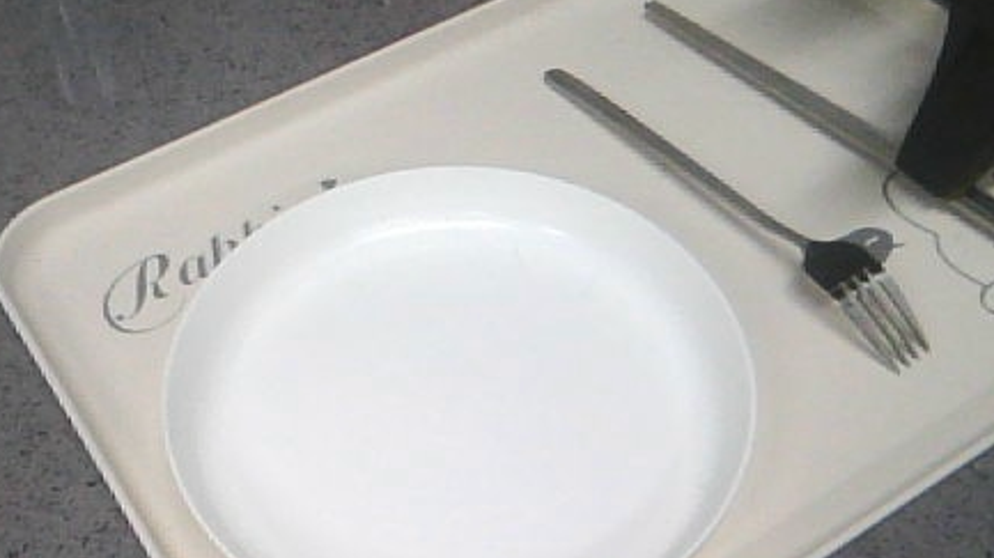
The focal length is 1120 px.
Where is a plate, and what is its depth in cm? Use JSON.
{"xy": [462, 400], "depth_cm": 36.6}
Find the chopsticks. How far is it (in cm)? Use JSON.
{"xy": [822, 118], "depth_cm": 43.6}
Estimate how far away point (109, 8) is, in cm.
50.7
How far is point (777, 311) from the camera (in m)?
0.383
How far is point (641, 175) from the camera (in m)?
0.425
